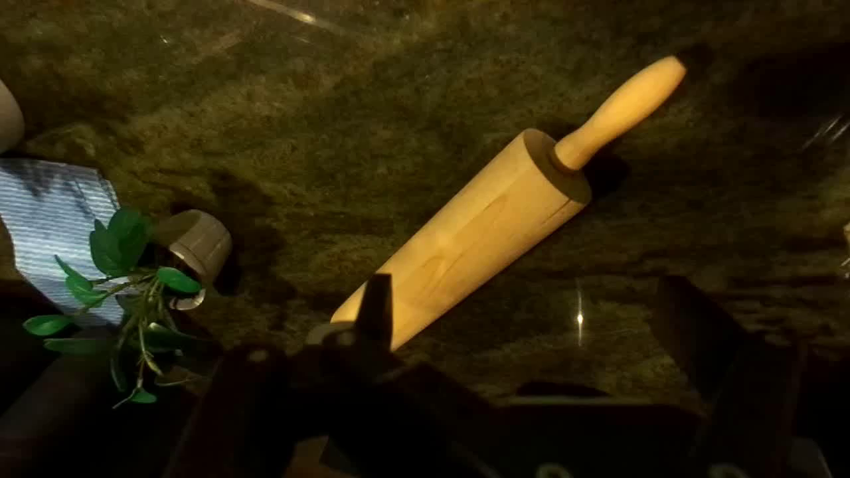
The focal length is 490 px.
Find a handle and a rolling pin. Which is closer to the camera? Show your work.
Handle: at (639, 97), depth ≈ 26.7 cm
Rolling pin: at (526, 193), depth ≈ 29.5 cm
Depths: 26.7 < 29.5
Closer: handle
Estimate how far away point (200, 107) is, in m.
0.399
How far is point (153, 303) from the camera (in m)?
0.498
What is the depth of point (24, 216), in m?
0.537
